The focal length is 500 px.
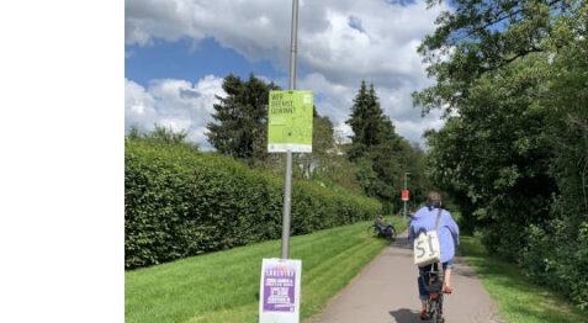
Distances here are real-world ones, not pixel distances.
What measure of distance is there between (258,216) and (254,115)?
4502 centimetres

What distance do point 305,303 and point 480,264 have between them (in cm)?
819

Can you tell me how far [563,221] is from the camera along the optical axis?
30.5 feet

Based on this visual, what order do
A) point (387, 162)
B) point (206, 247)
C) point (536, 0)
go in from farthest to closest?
1. point (387, 162)
2. point (206, 247)
3. point (536, 0)

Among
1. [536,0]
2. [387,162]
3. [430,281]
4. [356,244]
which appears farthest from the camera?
[387,162]

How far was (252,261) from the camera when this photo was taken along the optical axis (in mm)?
12476

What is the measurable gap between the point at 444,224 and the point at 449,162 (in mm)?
11722

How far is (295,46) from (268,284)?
3.08m

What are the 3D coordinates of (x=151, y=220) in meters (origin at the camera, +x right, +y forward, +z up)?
(-3.30, 12.34, -1.36)

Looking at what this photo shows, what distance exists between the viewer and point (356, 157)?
75.1m

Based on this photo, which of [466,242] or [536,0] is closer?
[536,0]

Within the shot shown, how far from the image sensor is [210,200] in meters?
14.8

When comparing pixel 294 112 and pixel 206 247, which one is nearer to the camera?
pixel 294 112

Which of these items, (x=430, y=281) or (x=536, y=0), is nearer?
(x=430, y=281)

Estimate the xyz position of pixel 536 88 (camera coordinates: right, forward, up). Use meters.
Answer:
(6.14, 11.91, 1.87)

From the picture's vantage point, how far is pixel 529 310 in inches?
288

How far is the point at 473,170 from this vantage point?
15717mm

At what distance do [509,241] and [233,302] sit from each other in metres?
10.4

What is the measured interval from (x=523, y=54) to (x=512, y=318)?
8989mm

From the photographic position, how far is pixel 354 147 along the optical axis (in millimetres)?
74159

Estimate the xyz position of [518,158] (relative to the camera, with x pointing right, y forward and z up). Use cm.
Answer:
(648, 1371, 8)

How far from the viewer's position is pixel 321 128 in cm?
4696

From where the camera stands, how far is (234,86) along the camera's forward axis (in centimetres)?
6180
